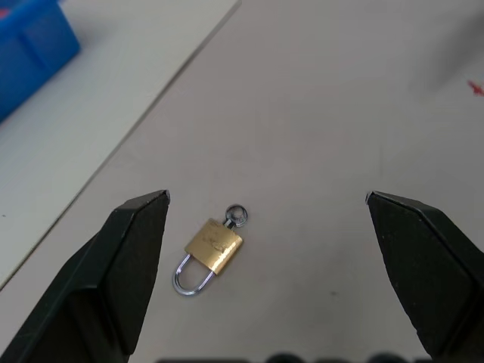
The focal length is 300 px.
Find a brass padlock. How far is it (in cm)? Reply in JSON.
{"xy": [215, 242], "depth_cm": 16.4}
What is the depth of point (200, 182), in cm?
18.9
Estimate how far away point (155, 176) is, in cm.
20.2
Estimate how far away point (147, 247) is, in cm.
7.8
